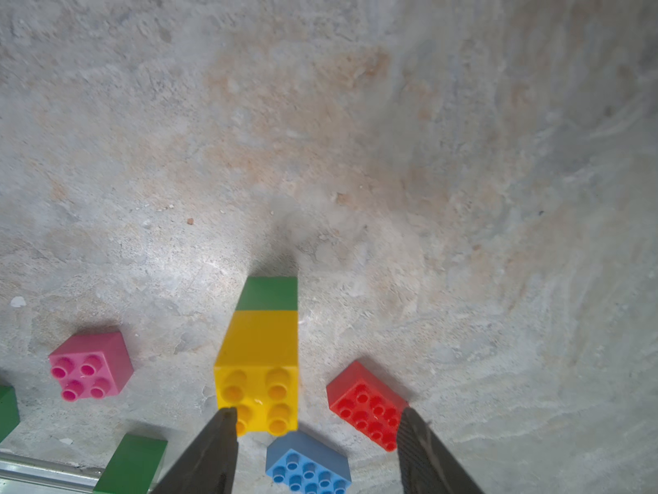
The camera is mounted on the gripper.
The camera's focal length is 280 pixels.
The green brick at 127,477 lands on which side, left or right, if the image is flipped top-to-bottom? Left.
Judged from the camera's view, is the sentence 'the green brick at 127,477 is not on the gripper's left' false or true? False.
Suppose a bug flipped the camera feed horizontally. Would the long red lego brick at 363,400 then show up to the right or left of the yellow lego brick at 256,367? Left.
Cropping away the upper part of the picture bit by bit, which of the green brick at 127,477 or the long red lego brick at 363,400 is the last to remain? The green brick.
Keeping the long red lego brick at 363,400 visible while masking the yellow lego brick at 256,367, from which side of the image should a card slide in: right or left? Left.
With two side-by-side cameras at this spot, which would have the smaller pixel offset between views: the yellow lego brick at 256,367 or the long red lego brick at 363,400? The long red lego brick.
